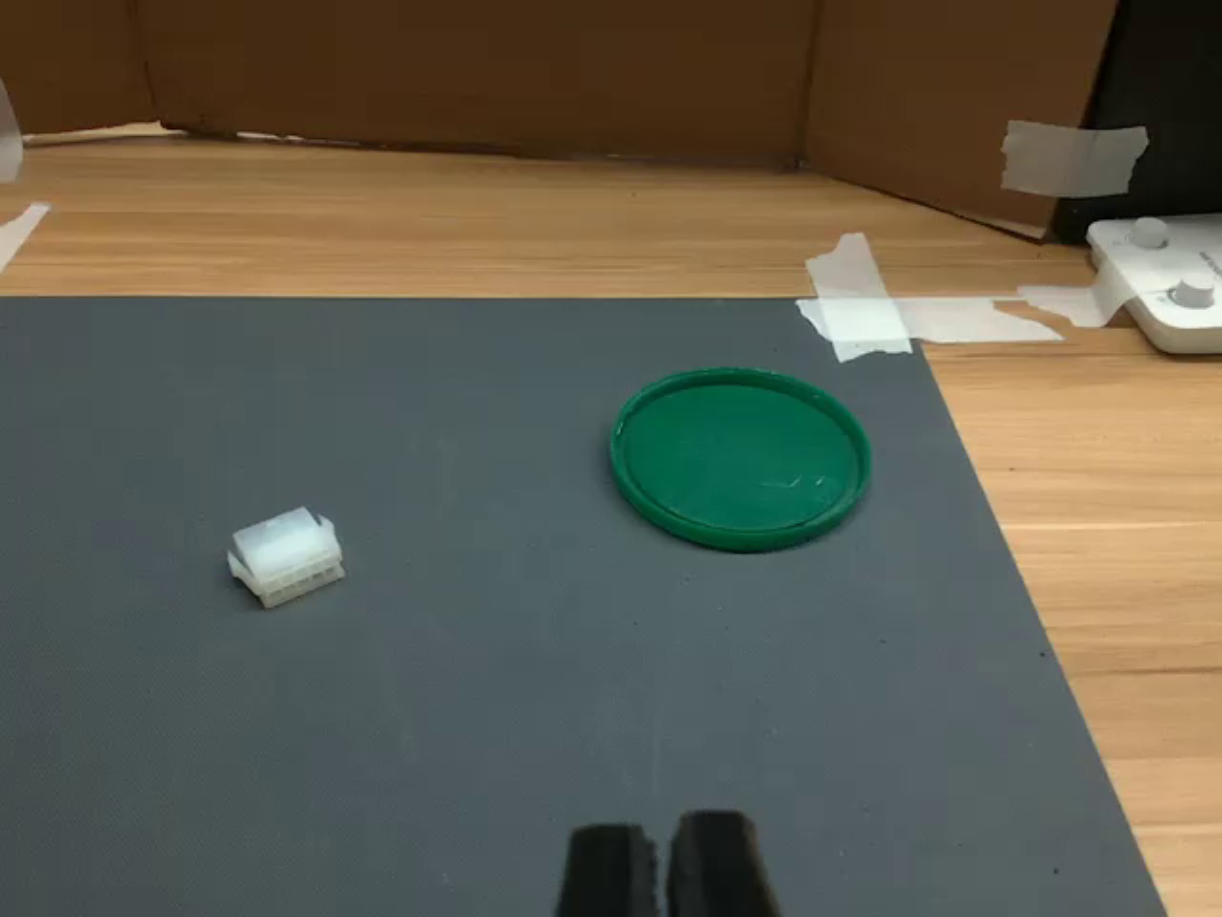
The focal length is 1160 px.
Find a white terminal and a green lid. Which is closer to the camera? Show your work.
White terminal: pixel (289, 556), depth ≈ 33.5 cm
Green lid: pixel (743, 455), depth ≈ 39.1 cm
Depths: 33.5 < 39.1
Closer to the camera: white terminal
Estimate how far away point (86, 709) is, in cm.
30.7
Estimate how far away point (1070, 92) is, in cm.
47.4
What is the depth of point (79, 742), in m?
0.299
